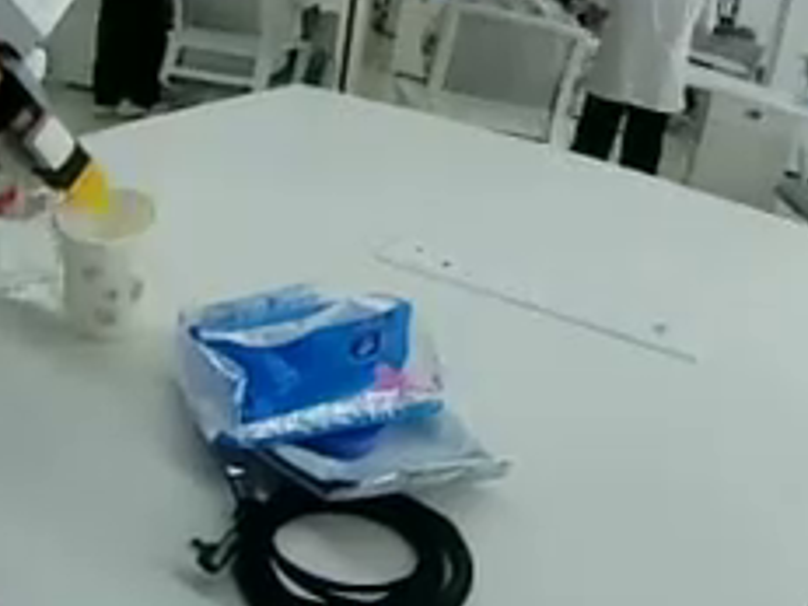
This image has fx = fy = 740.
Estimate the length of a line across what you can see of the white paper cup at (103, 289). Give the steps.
Physical span ≈ 7.9 cm
Endpoints: (103, 211), (103, 338)
Apparent span = 338 − 211 = 127 px
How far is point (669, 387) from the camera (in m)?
0.51
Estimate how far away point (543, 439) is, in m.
0.43
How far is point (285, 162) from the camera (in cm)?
78.7
